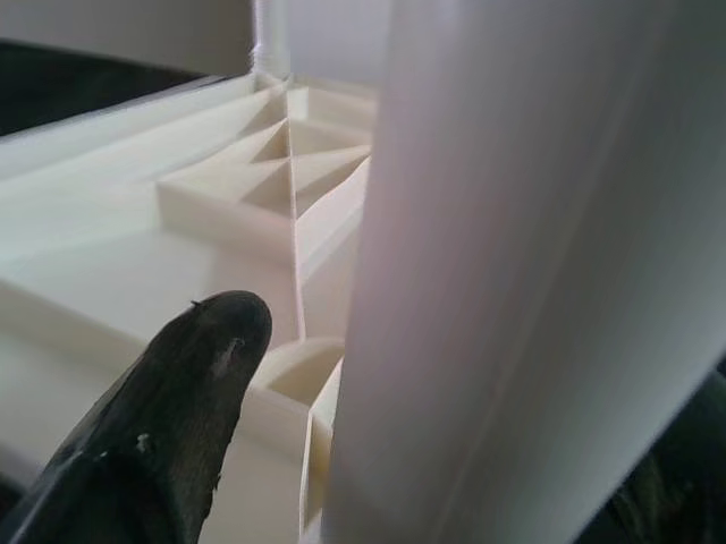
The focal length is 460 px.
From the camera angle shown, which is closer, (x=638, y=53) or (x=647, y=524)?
(x=638, y=53)

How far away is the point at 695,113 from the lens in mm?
41

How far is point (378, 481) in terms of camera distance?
0.220 ft

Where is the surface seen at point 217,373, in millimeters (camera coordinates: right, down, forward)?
(-23, 17, 71)

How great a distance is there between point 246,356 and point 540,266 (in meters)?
0.051

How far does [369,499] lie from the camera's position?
2.73 inches

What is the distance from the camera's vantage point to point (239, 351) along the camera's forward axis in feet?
0.254

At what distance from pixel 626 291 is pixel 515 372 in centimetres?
1.6

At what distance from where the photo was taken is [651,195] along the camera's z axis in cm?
4.4

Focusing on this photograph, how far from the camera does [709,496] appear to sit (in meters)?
0.057

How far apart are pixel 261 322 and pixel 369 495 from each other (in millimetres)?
35

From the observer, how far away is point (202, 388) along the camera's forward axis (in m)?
0.068

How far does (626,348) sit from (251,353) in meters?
0.058

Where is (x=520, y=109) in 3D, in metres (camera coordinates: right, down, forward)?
(0.015, -0.015, 0.043)

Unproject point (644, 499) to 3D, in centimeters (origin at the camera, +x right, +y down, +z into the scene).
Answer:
(3.9, 3.2, 6.2)

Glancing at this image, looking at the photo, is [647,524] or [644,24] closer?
[644,24]

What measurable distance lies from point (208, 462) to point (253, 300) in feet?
0.107

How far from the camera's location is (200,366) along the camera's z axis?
2.74 inches

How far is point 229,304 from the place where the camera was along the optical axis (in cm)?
8.3

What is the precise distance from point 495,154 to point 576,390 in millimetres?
32
